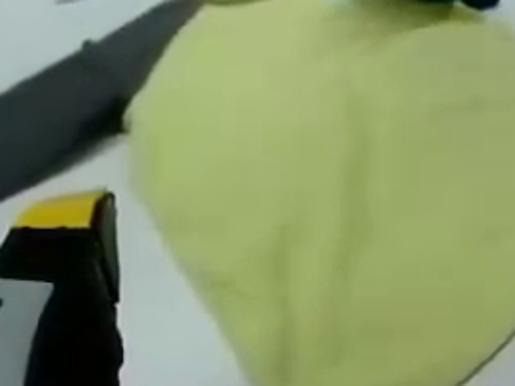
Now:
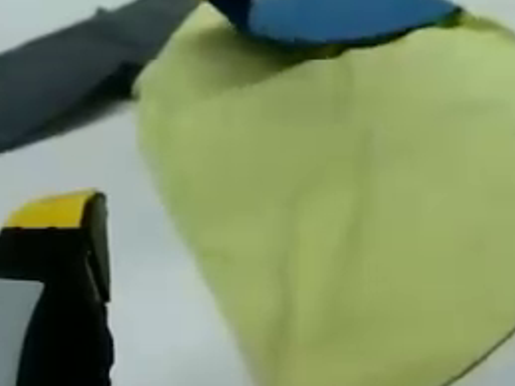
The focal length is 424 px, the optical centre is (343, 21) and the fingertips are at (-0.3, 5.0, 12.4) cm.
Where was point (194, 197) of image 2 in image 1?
[190, 222]
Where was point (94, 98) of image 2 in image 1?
[84, 138]
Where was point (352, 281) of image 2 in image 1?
[354, 288]
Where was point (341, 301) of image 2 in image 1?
[342, 309]
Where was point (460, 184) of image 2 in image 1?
[456, 183]
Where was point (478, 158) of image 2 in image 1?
[473, 155]
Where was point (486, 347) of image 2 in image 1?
[491, 347]
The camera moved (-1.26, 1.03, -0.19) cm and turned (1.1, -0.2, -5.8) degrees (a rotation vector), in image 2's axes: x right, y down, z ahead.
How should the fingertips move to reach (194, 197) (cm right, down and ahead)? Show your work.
Same point in image 1: (190, 222)
Lens distortion: too large to triangulate
Depth by eye ≈ 20.1 cm
Right of the camera ≈ -8.0 cm
Down from the camera ≈ 9.4 cm
Offset = (right, down, depth) − fingertips = (-8.0, 9.4, 20.1) − (-0.3, 5.0, 12.4) = (-7.7, 4.4, 7.7) cm
Between the fingers? no
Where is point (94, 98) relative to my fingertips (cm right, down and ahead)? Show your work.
Same point in image 1: (84, 138)
Lens distortion: too large to triangulate
Depth by eye ≈ 25.6 cm
Right of the camera ≈ -17.5 cm
Down from the camera ≈ 5.4 cm
Offset = (right, down, depth) − fingertips = (-17.5, 5.4, 25.6) − (-0.3, 5.0, 12.4) = (-17.2, 0.4, 13.2) cm
Between the fingers? no
